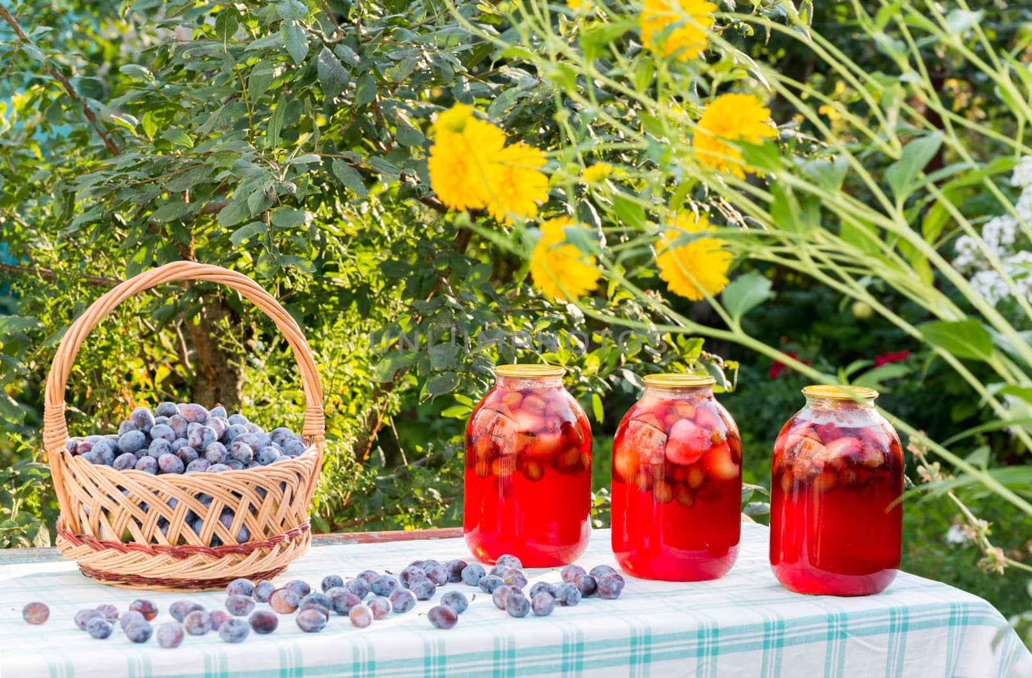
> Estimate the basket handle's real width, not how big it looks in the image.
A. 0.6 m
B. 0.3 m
B. 0.3 m
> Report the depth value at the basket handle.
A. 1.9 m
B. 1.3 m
A. 1.9 m
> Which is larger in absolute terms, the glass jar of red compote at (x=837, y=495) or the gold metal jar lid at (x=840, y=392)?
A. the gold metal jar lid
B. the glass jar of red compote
B. the glass jar of red compote
